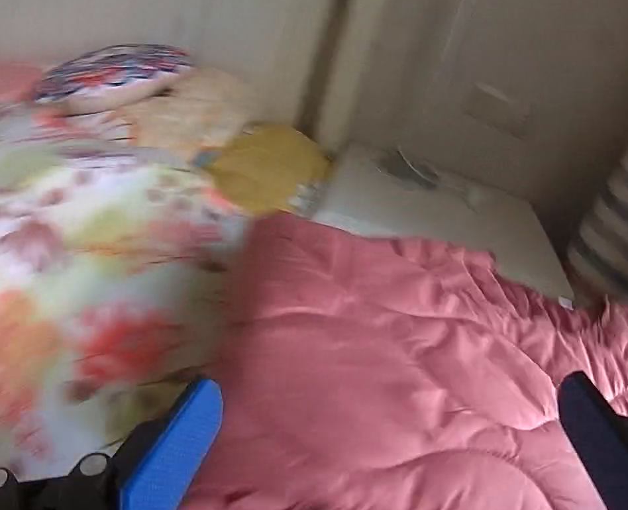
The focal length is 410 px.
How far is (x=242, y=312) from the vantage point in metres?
0.207

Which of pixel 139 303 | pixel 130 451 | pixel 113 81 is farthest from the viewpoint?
pixel 113 81

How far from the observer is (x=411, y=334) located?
21.1cm

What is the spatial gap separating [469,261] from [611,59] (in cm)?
82.1

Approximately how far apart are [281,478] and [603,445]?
0.129 metres

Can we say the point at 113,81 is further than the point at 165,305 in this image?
Yes

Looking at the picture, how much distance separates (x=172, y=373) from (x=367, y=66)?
84.2cm

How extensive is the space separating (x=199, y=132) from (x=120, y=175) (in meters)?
0.451

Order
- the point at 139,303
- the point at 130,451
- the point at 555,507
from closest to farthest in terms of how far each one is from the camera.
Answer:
the point at 130,451, the point at 555,507, the point at 139,303

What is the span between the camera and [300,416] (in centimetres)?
16.9

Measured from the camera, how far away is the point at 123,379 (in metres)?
0.227

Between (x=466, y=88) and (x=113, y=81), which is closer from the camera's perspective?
(x=113, y=81)

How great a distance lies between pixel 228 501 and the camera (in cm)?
15.4

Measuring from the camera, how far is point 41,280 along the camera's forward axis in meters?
0.246

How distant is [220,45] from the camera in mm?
889

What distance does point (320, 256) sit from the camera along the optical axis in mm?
241

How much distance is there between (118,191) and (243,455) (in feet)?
0.835

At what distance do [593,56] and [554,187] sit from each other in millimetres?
369

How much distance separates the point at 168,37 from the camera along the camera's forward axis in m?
0.893

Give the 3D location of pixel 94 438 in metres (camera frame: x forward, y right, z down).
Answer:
(0.191, -0.129, 0.100)

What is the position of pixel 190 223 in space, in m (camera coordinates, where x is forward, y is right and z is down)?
(0.361, -0.113, -0.028)

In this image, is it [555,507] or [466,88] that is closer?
[555,507]

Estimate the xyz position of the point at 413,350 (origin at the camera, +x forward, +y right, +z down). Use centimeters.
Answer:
(20.3, 5.1, 4.9)
